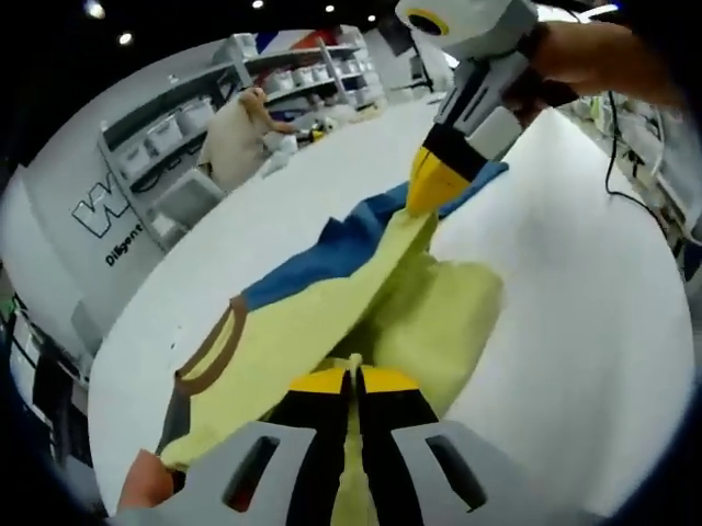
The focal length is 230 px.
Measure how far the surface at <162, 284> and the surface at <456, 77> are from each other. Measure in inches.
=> Estimated: 26.8 inches.
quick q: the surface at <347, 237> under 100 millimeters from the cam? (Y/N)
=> N
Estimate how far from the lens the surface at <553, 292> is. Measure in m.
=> That's 0.128 meters.
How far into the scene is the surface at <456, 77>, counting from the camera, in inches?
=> 4.8 inches.
